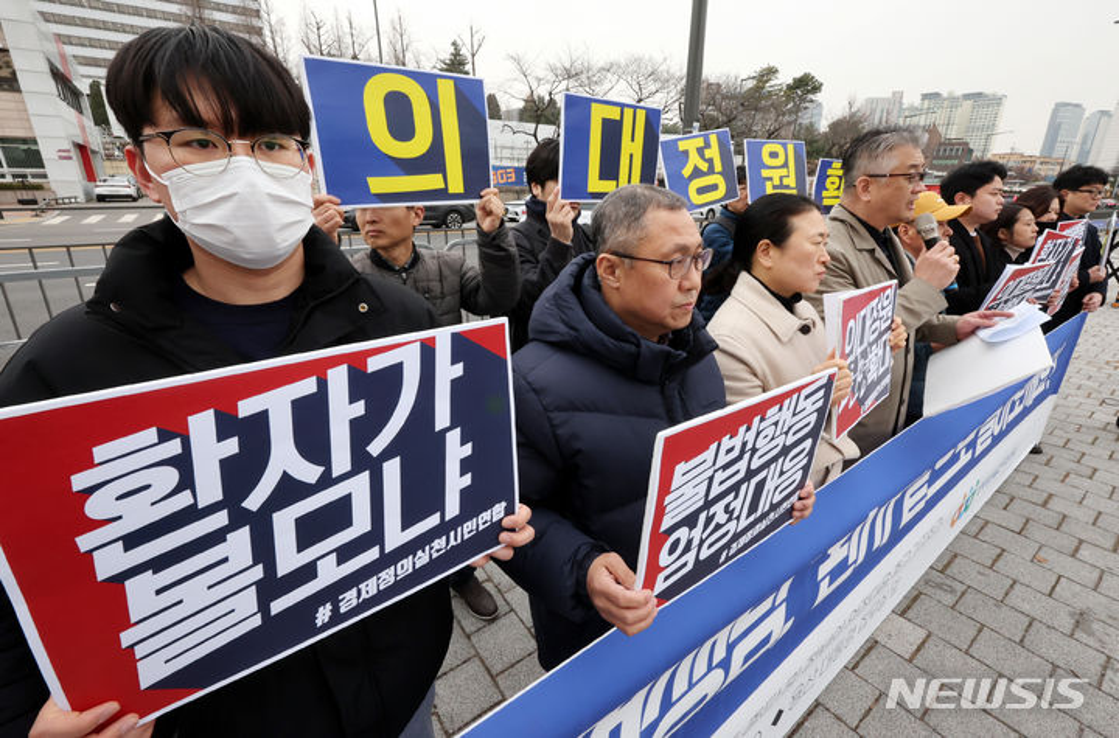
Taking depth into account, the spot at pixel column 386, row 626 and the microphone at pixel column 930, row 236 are 53.8 inches apart.
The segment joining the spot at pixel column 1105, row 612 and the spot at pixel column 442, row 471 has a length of 64.4 inches.
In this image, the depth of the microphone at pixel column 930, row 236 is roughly 55.5 inches.
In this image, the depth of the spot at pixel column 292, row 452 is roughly 20.9 inches.
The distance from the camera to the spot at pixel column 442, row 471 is 24.3 inches.
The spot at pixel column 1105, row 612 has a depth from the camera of 56.4 inches.
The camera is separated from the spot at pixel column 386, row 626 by 27.3 inches.
